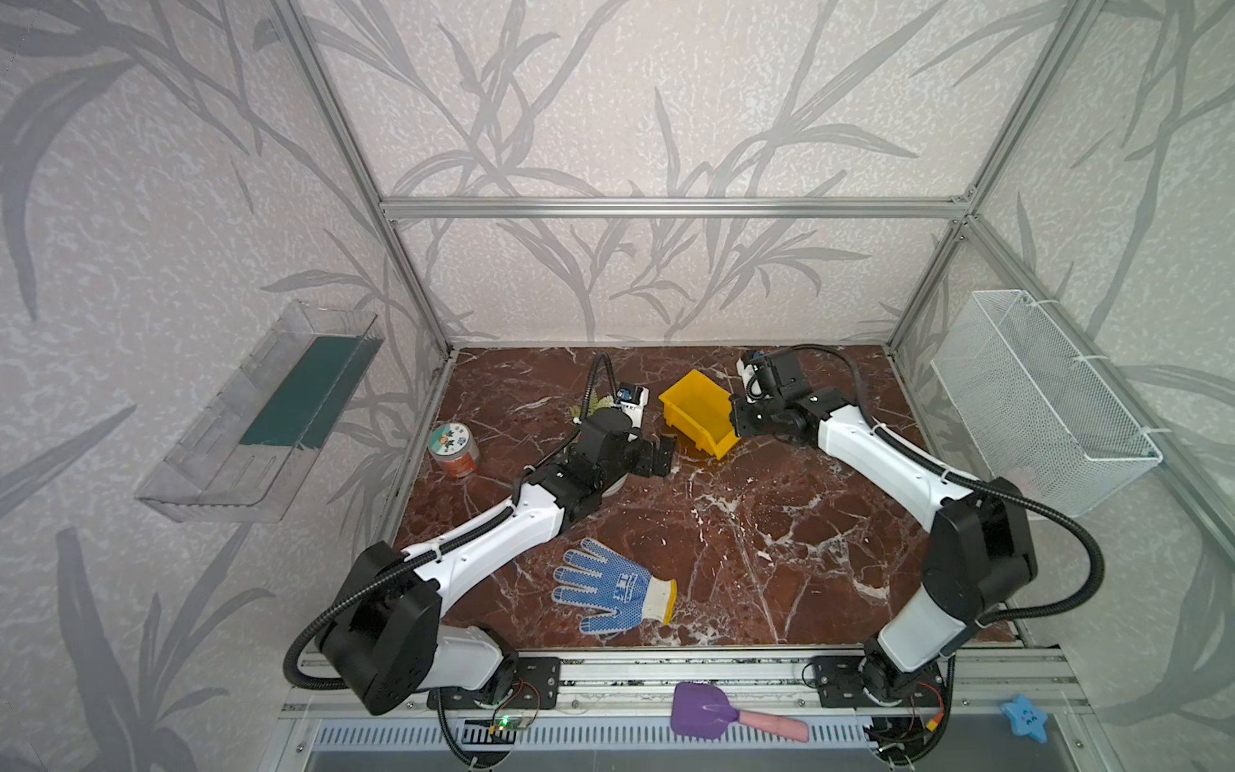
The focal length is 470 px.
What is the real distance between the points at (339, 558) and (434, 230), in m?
0.68
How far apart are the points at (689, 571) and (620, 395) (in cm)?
38.3
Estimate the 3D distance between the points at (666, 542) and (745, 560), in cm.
15.1
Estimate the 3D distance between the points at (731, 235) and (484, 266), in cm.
56.8
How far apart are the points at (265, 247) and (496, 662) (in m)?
0.69
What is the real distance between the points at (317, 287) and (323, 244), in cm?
8.0
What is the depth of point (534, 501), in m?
0.57
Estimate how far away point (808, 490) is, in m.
0.98
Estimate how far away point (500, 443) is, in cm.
105.1
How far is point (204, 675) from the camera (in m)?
0.61
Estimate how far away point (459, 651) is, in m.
0.55
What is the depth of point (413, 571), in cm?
44.7
